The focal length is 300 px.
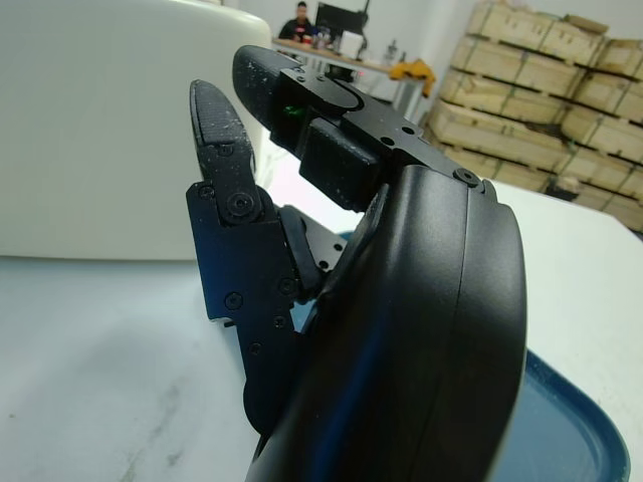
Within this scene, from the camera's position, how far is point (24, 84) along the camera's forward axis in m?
0.150

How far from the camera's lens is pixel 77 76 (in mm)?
154

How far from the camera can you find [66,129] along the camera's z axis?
0.167 m

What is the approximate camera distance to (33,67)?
5.79 inches

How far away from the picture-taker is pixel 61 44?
14.4 cm

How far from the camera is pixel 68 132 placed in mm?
168
